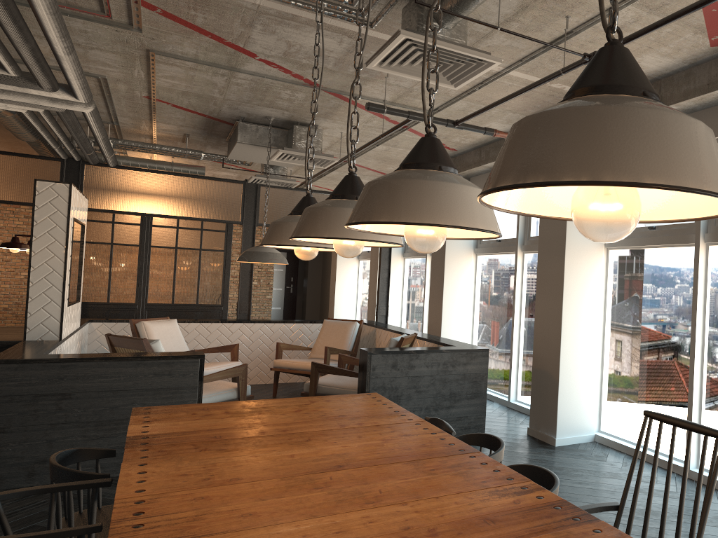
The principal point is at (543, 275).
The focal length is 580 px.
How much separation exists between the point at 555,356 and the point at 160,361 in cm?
309

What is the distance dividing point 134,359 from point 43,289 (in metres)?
1.41

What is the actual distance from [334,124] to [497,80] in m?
2.48

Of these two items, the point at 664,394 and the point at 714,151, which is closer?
the point at 714,151

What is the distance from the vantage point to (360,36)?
1.94 metres

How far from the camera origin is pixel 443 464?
2.09m

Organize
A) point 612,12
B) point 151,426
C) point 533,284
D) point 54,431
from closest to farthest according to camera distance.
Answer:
1. point 612,12
2. point 151,426
3. point 54,431
4. point 533,284

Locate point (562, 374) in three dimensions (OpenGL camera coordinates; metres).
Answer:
(0.17, -0.91, -5.33)

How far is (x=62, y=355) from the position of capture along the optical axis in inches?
155

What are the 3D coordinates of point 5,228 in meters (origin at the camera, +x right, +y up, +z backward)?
(-9.56, 0.82, -10.36)

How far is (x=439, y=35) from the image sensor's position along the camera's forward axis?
3.29m

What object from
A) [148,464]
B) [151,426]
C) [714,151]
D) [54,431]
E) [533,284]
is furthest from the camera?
[533,284]

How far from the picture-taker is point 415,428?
2582mm

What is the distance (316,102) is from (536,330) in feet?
11.6

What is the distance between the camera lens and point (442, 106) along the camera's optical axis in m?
5.47

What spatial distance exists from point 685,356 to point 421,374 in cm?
230

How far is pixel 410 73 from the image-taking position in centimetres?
359

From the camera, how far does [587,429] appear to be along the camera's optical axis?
216 inches

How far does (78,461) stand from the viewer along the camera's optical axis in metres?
2.29

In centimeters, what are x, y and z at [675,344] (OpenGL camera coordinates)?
(110, -58, -487)

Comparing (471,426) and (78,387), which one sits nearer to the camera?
(78,387)

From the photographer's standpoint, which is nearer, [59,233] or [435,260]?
[59,233]

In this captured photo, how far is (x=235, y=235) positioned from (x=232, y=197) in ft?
15.8
